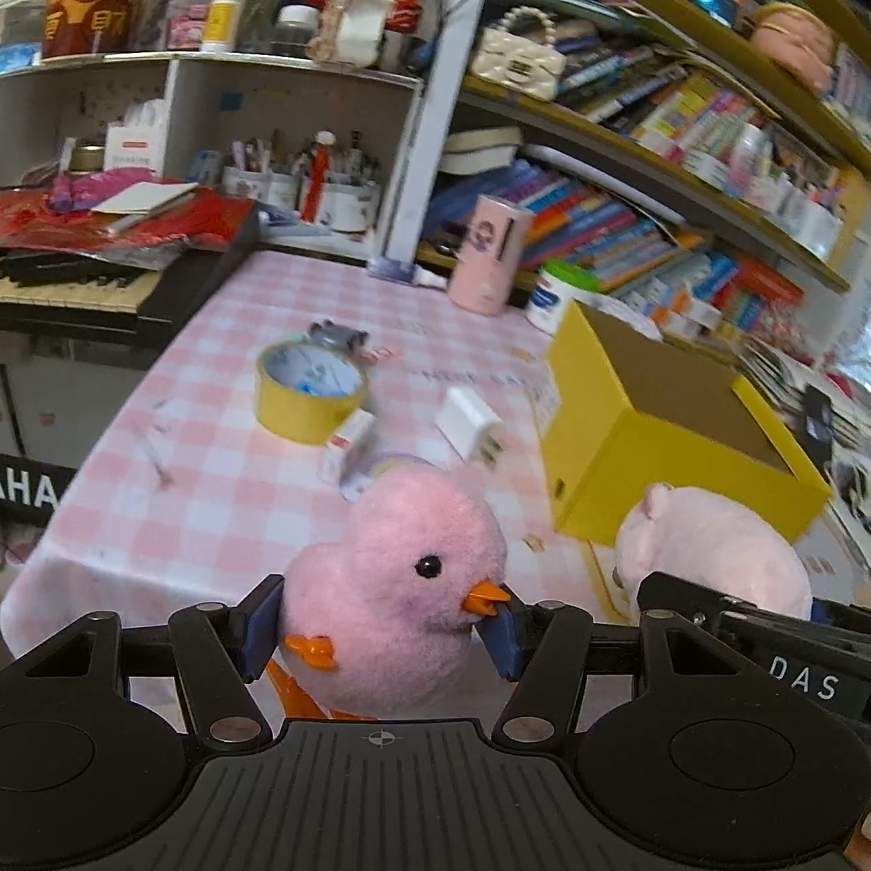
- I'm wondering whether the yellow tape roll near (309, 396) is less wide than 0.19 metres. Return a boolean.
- true
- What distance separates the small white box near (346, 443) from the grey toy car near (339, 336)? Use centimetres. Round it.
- 13 centimetres
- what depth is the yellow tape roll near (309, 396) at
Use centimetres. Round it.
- 35 centimetres
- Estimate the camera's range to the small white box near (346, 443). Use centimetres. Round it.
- 34 centimetres
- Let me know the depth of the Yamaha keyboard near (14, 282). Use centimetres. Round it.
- 45 centimetres
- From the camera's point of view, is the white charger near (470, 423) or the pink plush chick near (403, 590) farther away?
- the white charger
